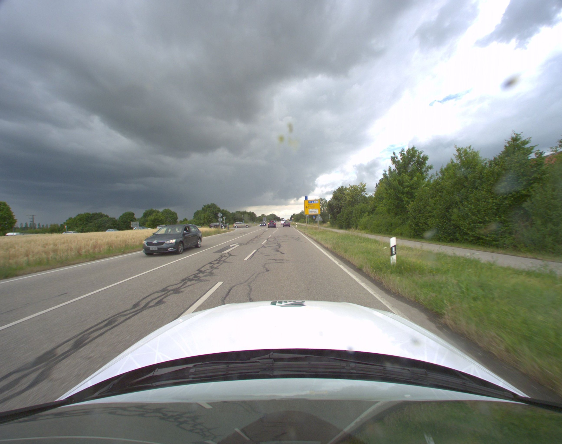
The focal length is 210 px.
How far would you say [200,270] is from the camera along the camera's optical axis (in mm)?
6509

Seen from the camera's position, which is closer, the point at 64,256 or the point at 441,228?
the point at 64,256

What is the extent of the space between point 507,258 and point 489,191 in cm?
526

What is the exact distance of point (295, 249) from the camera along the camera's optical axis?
11.2 m

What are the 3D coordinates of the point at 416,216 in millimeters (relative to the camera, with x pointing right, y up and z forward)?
(9687, 330, 15512)

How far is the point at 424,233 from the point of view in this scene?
14799 millimetres

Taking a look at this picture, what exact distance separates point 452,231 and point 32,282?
1820 centimetres

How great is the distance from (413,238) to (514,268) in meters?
10.7

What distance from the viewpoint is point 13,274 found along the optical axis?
6.58 meters

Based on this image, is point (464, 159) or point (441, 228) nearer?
point (441, 228)

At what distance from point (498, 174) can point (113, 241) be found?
69.5 feet

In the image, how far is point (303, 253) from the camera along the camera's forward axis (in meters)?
9.88

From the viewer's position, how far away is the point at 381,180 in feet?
73.0

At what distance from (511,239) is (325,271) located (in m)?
9.63

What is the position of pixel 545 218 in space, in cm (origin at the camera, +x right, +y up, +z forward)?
(1023, 8, 826)

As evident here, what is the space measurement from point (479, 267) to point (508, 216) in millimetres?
8081

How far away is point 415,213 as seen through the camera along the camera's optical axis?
15.5 metres

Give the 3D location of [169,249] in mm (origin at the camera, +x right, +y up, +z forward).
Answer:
(-5642, -1404, 10301)

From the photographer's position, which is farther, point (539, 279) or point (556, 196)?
point (556, 196)

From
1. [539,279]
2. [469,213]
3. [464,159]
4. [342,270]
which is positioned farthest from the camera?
[464,159]

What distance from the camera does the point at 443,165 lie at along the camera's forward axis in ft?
64.9

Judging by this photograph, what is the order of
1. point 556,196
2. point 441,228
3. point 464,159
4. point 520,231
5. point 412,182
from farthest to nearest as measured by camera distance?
point 412,182 > point 464,159 > point 441,228 > point 520,231 > point 556,196

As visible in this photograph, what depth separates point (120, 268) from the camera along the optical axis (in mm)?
7320
